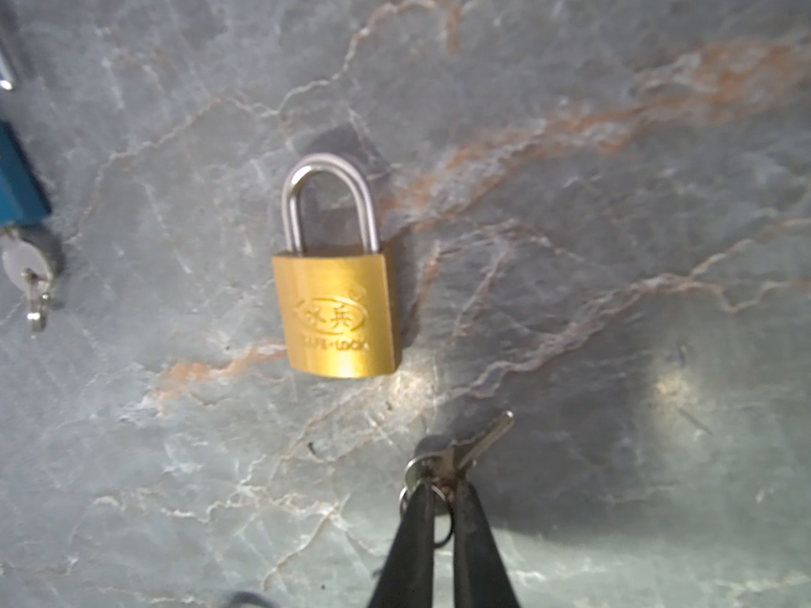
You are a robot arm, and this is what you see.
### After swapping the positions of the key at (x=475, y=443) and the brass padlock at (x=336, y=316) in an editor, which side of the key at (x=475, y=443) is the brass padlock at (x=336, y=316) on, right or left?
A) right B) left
A

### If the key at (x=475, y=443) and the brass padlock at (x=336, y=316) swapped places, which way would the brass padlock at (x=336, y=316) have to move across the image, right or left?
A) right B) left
A

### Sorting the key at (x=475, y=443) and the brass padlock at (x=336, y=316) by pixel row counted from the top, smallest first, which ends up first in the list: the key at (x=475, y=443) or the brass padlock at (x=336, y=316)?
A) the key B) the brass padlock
B

